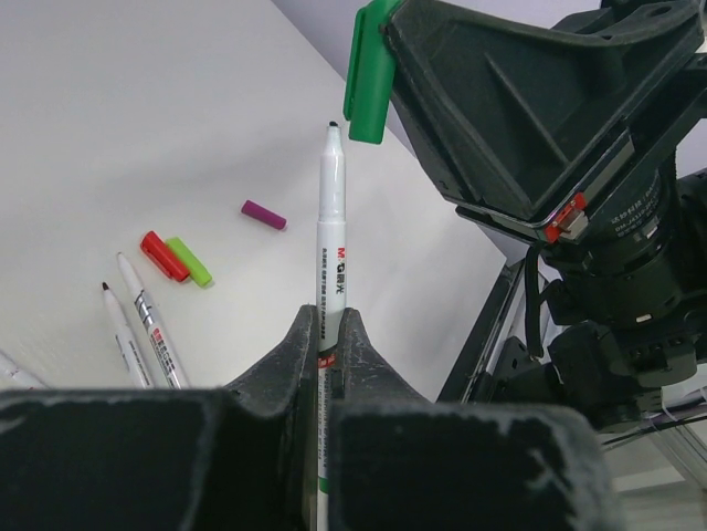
Q: Please determine how far apart the white pen at 333,227 and the green cap at 370,72 are.
A: 4.8 centimetres.
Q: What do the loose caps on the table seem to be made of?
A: They seem to be made of plastic.
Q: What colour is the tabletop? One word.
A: White
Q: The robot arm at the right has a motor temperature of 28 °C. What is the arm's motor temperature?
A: 28 °C
Q: Depth estimate for the white pen at 333,227, please.
A: 13.6 centimetres.
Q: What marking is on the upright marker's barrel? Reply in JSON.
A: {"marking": "printed text in red and black"}
Q: Please tell me the depth of the green cap at 370,72 as seen from the camera.
A: 12.9 centimetres.
